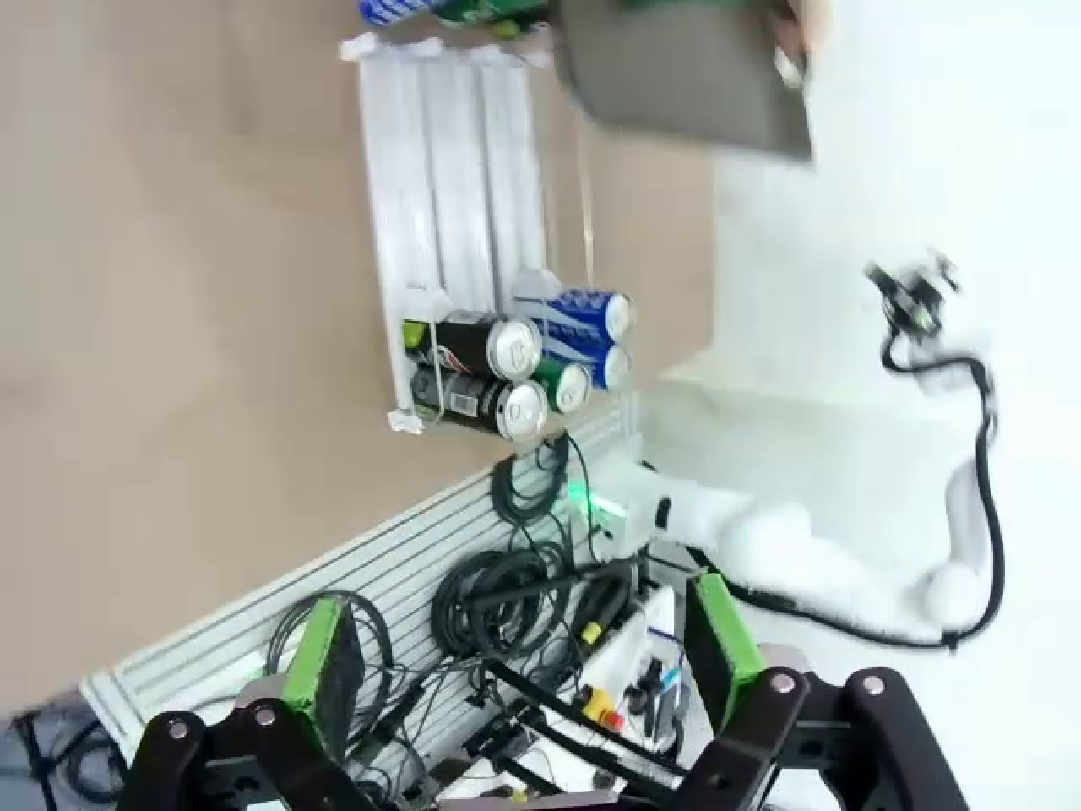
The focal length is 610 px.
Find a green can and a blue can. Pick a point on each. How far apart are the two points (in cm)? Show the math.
Green can: pixel (564, 381), depth ≈ 56.7 cm
Blue can: pixel (598, 316), depth ≈ 60.3 cm
Offset across the image ≈ 7.5 cm
Depth offset = 60.3 - 56.7 = 3.6 cm
Straight-line distance = sqrt(offset across the image^2 + depth offset^2) = sqrt(7.5^2 + 3.6^2) = 8.3 cm
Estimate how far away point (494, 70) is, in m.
0.59
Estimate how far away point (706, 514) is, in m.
0.99
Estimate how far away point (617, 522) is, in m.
1.09
